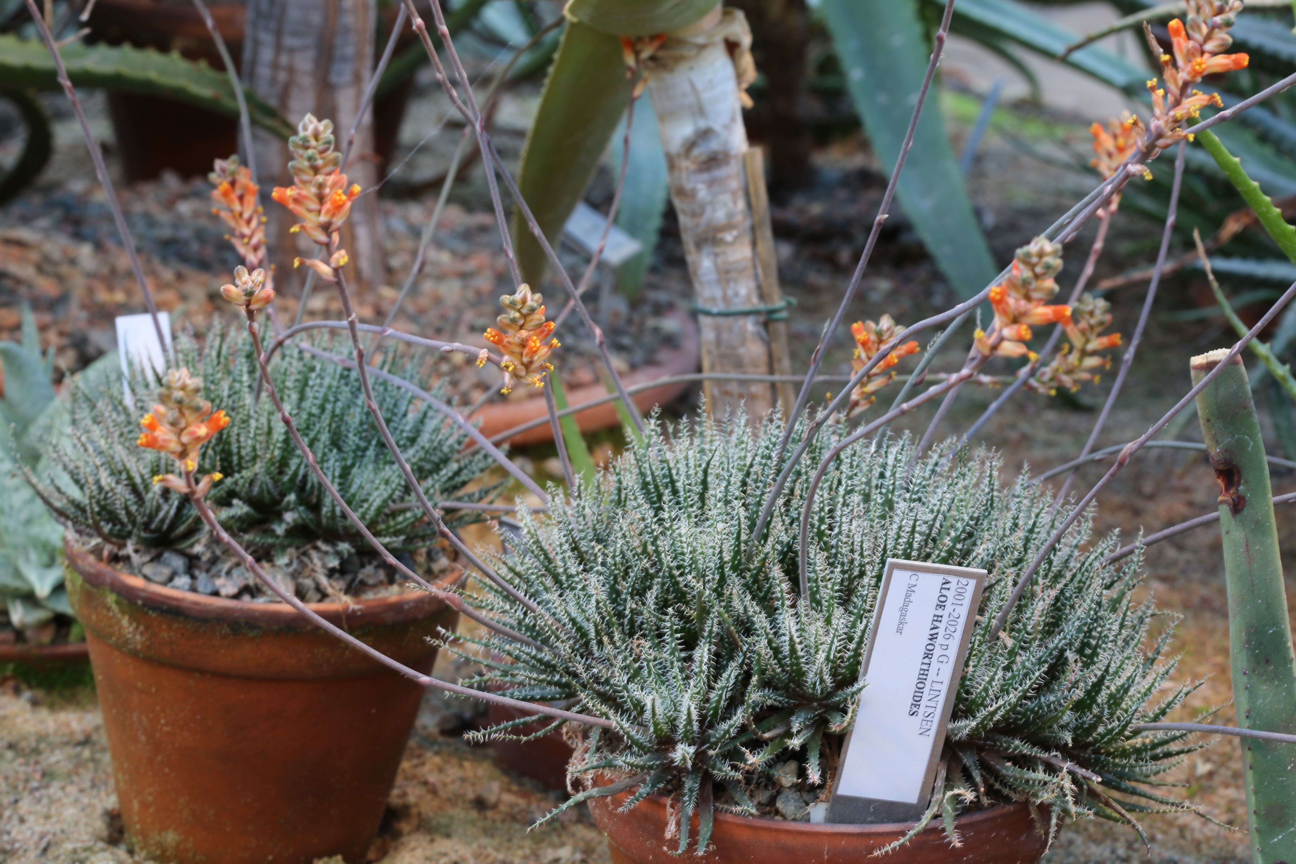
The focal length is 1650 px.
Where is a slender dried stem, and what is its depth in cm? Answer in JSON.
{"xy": [371, 649], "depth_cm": 64.3}
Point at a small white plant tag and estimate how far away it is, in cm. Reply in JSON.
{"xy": [906, 690], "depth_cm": 63.0}
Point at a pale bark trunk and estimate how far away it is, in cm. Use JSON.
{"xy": [713, 201], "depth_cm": 93.6}
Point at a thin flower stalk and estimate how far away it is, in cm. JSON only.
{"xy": [1139, 325], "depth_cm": 73.4}
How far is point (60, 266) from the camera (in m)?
1.383
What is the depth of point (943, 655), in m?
0.628
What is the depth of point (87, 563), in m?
0.807
